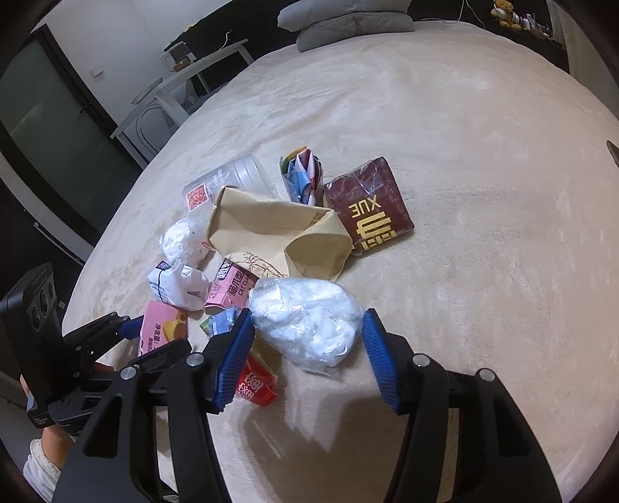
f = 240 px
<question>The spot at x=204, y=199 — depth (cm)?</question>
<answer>17.6 centimetres.</answer>
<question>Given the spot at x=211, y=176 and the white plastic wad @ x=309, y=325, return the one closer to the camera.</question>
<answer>The white plastic wad @ x=309, y=325.</answer>
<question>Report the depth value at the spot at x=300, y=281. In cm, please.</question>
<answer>12.0 centimetres.</answer>
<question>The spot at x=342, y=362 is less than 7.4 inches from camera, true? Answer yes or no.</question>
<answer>Yes.</answer>
